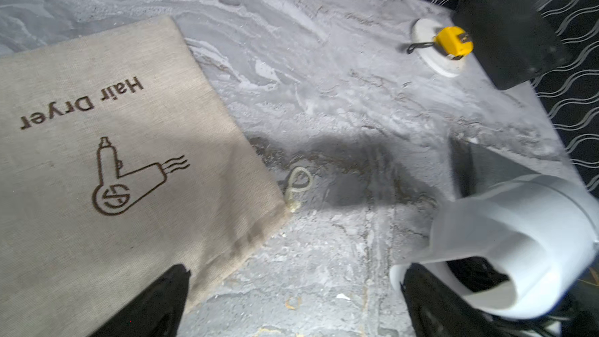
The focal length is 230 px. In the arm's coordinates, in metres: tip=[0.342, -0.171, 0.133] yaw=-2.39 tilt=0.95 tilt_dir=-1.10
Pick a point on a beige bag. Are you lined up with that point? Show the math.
Beige bag: at (85, 170)
Spot straight below the gripper: (249, 269)
Offset right in the picture: about -0.138 m
Offset up in the picture: about 0.069 m
Picture right, in the arm's axes = (cos(yaw), sin(yaw)) = (cos(-2.39), sin(-2.39)) = (-0.731, -0.683)
Picture up, in the arm's axes = (-sin(yaw), cos(yaw)) = (0.683, -0.731)
Move = offset right * picture right + offset up * picture up = -0.138 * (-0.731, -0.683) + 0.069 * (0.683, -0.731) = (0.148, 0.044) m
Goal = tip + move = (0.342, -0.171) + (0.148, 0.044) = (0.490, -0.127) m
Length of the move = sqrt(0.148^2 + 0.044^2) = 0.154 m
Lined up (within 0.02 m)? 0.154 >= 0.02, so no
